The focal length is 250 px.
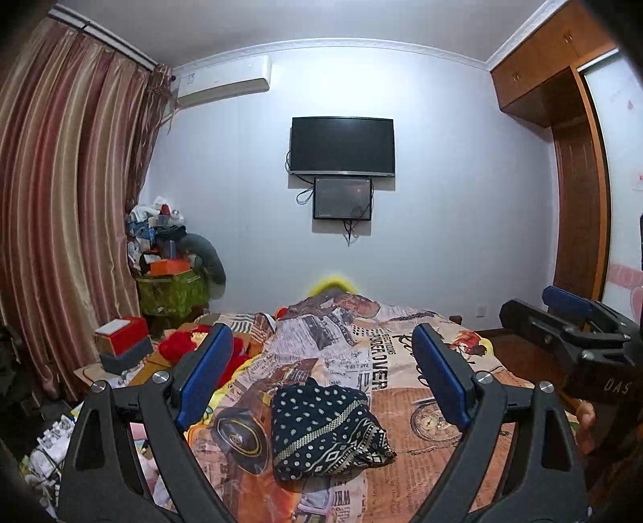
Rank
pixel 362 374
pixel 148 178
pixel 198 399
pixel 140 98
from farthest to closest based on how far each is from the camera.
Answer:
1. pixel 148 178
2. pixel 140 98
3. pixel 362 374
4. pixel 198 399

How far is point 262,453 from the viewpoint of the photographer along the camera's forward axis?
0.36 m

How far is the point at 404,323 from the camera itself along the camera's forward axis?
92.5 centimetres

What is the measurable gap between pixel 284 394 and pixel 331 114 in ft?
5.91

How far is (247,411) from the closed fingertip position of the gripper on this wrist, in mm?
448

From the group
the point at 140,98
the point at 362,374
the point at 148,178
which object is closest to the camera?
the point at 362,374

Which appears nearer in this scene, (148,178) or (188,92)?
(188,92)

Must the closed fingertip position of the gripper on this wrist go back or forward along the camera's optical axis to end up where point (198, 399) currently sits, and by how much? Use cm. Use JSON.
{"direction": "back", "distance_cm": 6.0}

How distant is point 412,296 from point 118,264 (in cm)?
223.0

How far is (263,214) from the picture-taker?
1.78 metres

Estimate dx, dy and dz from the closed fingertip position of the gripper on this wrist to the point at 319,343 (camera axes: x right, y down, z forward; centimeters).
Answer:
(-0.9, 25.7, 69.6)

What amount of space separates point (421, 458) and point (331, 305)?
762mm

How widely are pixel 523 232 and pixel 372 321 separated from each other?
1.80m

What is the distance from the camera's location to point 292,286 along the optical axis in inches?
73.07

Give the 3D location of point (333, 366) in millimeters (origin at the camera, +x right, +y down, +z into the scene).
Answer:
(33, 303, 659)

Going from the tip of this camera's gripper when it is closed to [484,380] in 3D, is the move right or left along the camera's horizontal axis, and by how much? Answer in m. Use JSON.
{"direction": "right", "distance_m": 0.056}

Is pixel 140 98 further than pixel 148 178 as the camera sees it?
No

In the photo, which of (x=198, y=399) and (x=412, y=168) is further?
(x=412, y=168)

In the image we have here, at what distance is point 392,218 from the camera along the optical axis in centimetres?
172.4

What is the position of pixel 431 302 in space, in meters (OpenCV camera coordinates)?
(0.867, 0.338, 1.808)

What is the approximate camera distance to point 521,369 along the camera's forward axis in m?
1.23

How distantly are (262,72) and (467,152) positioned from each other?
67.79 inches

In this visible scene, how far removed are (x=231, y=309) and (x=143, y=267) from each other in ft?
2.63

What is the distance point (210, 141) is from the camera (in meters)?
1.72

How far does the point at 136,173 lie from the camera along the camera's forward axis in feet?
5.08

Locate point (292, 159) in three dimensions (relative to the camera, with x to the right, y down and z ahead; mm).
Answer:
(-207, -709, 1640)

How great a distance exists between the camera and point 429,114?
1.57 metres
